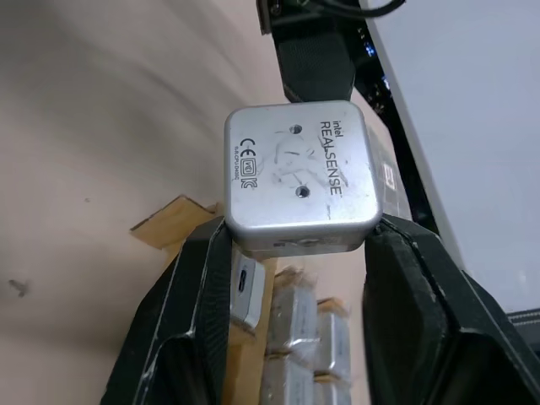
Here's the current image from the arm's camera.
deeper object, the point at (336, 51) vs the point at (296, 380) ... The point at (296, 380).
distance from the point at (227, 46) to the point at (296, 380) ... 0.313 m.
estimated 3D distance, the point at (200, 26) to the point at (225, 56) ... 0.035 m.
